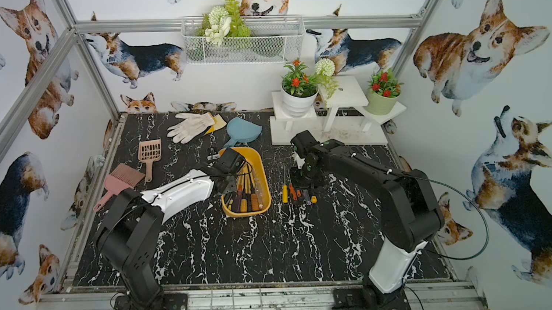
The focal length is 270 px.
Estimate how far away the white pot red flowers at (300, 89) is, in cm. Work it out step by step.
Real size ≈ 19.4 cm
Edges: (300, 61), (300, 117)
Size in pixels = 117 - 61 = 56 px
Depth = focal length * real size / size in pixels = 270 * 19.4 / 56 = 93.5 cm
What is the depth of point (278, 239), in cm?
87.8
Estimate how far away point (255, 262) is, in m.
0.837
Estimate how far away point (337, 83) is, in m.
0.909
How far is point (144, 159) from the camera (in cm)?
108.2
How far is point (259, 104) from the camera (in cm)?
126.4
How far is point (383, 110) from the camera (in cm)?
99.8
